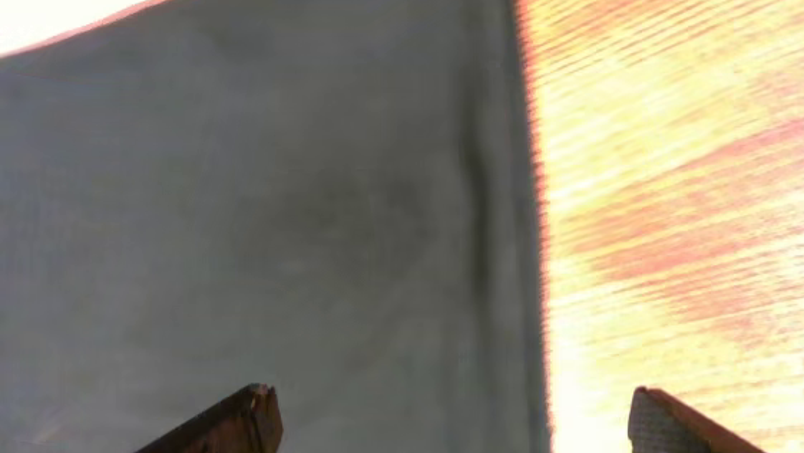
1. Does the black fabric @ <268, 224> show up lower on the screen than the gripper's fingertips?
No.
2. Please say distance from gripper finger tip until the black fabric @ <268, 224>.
About 124 mm.
